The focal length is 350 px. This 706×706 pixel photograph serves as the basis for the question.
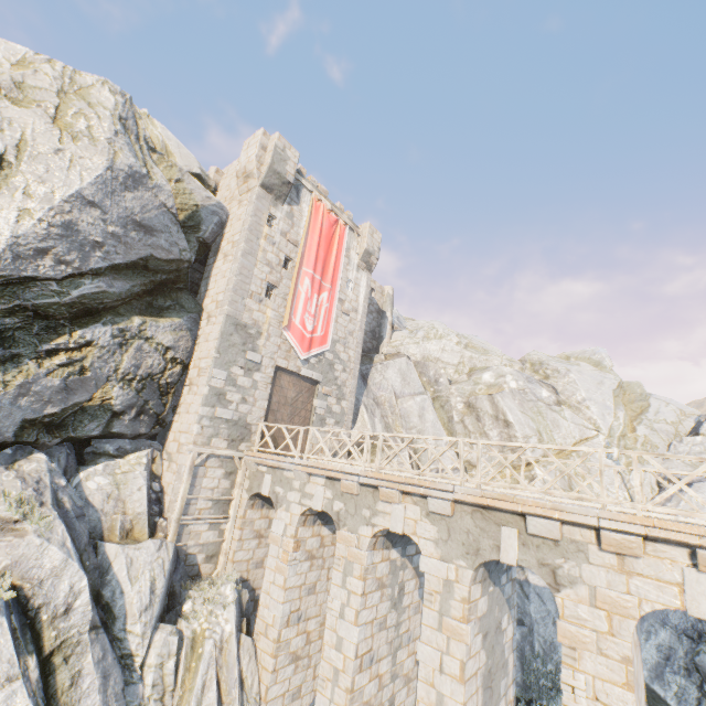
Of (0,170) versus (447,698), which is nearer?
(447,698)

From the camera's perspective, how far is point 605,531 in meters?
6.89

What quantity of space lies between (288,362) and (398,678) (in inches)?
482

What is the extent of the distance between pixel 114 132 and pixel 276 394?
1152 centimetres

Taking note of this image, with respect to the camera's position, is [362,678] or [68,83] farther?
[68,83]

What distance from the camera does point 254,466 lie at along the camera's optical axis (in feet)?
46.1

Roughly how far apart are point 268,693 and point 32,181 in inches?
653

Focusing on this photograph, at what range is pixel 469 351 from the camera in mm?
30422

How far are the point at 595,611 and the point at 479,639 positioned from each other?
10.0ft

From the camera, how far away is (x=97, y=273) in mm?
11383

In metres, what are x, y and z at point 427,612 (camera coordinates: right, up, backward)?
(1.82, -6.36, -8.65)

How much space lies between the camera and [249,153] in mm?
16875

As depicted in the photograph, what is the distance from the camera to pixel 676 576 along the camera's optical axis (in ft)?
20.7

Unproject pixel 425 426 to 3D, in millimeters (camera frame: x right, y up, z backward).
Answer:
(4868, -4942, -23781)

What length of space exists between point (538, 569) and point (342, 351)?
1419cm

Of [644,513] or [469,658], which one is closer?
[469,658]

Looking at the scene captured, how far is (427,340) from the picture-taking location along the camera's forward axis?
29.3m

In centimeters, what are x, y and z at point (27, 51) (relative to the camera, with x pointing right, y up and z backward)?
(-1141, 1056, -1236)

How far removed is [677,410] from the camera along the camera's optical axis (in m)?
26.3

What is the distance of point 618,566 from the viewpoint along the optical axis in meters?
6.80

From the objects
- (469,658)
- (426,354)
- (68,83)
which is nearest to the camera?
(469,658)

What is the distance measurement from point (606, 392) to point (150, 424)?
1177 inches

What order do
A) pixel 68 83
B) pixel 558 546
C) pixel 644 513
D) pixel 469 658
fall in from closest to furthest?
pixel 558 546
pixel 469 658
pixel 644 513
pixel 68 83
